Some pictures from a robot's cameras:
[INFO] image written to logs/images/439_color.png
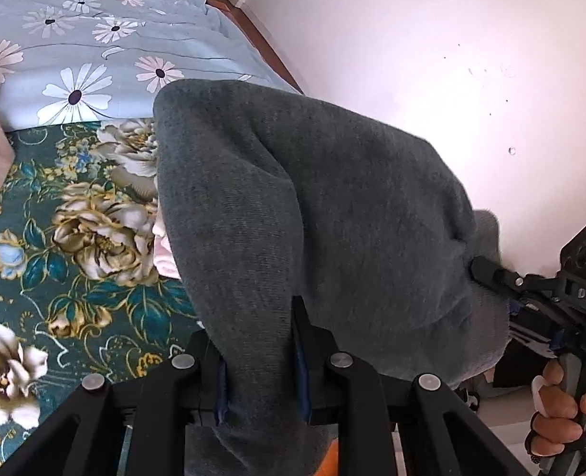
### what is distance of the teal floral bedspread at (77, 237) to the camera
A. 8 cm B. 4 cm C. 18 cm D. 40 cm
D

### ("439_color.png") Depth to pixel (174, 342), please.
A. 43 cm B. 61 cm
A

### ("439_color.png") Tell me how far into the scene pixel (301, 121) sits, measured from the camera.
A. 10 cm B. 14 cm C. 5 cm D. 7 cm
B

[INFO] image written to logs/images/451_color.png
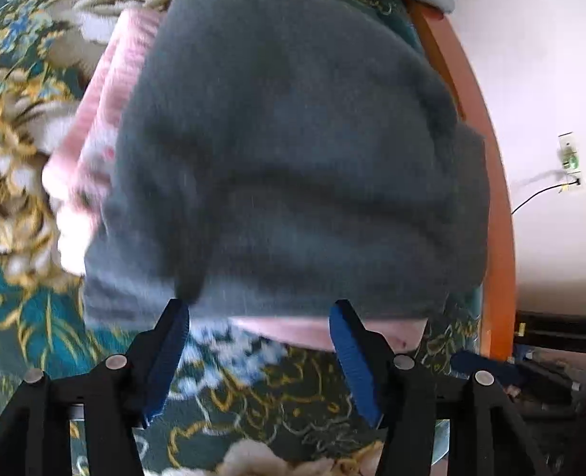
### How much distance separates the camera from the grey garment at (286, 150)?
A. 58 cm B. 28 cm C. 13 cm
C

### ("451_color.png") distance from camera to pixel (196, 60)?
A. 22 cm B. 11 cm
B

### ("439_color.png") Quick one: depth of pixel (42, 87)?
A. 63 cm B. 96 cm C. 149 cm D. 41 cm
D

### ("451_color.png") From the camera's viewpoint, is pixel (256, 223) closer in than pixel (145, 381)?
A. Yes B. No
B

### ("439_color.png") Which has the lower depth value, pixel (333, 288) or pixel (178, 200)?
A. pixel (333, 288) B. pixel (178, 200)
B

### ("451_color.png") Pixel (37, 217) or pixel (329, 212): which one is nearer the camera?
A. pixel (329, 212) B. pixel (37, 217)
A

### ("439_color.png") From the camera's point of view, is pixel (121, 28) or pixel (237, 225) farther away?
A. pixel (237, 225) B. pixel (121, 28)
B

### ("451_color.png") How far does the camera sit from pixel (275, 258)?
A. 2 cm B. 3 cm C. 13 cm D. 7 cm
C

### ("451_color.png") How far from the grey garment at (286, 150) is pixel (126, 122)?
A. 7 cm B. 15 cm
A

